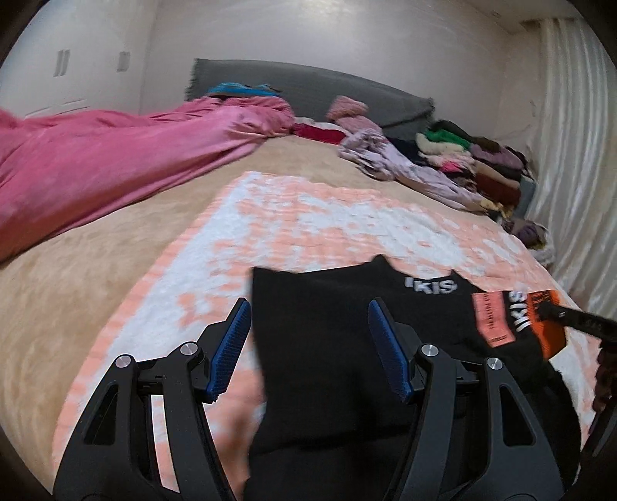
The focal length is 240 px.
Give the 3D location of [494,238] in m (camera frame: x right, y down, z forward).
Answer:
(0.593, -0.022, 0.581)

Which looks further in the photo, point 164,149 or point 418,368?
point 164,149

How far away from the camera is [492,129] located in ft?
5.733

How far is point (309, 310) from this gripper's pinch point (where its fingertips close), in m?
0.069

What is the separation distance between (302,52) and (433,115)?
134.8 cm

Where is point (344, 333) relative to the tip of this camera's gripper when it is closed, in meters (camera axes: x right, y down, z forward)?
(0.030, 0.036, 0.051)

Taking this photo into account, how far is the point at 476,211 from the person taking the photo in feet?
2.568

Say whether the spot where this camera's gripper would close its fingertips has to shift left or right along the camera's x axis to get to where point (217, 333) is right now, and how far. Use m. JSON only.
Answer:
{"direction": "left", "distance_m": 0.036}

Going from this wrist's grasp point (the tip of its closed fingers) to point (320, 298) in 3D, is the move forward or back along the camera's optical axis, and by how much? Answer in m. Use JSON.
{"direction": "forward", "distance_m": 0.077}

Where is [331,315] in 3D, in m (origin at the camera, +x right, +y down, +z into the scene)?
(0.020, 0.059, 0.195)

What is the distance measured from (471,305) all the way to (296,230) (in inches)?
10.93

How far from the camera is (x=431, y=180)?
0.868 m

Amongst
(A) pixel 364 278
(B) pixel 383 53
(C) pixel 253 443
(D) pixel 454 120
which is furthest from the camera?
(D) pixel 454 120

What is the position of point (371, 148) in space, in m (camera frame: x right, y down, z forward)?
(0.299, -0.451, 1.019)

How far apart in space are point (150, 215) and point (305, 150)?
2.753 feet

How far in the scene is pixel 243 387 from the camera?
5.78 inches

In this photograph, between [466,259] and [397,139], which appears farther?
[397,139]

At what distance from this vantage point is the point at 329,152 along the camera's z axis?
1.128m

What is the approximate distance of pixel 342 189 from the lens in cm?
59.2

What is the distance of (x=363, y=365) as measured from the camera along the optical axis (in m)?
0.155

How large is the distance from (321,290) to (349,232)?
0.191 m

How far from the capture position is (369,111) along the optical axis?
169.4 cm

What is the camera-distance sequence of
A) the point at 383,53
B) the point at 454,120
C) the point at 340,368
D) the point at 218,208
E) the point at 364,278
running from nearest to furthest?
the point at 340,368
the point at 364,278
the point at 218,208
the point at 383,53
the point at 454,120

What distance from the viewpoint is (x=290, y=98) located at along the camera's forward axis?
5.435 feet

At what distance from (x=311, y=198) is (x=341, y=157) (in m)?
0.662

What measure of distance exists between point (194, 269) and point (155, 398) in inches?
5.86
